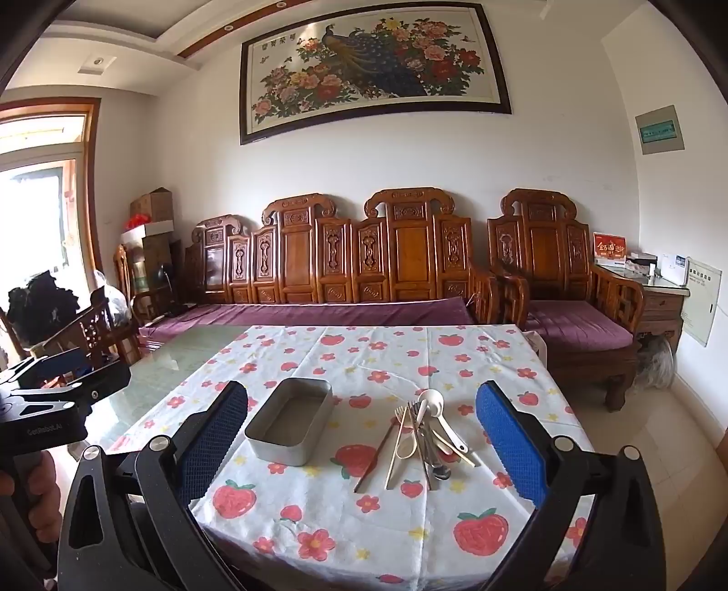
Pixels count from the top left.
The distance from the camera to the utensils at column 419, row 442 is 0.453 metres.
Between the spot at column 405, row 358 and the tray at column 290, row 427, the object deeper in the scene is the spot at column 405, row 358.
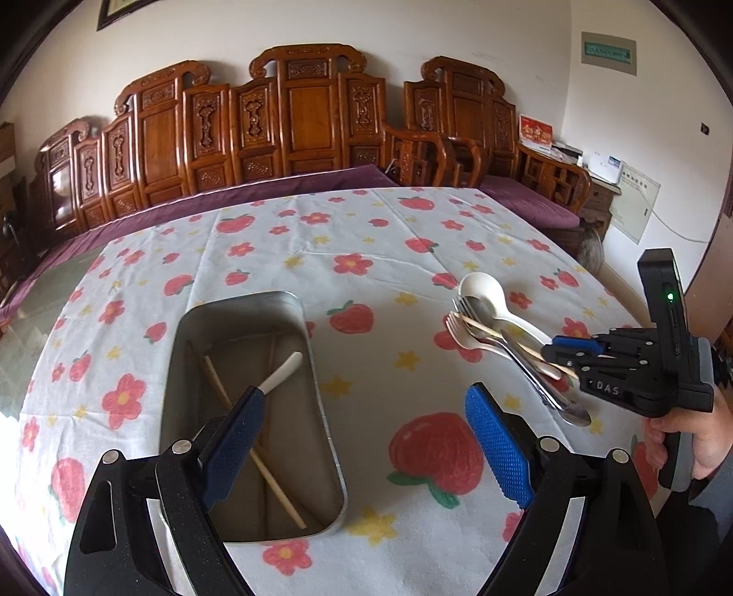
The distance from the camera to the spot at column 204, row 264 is 0.386 metres.
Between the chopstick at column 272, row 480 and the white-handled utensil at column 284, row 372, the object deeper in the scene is the white-handled utensil.
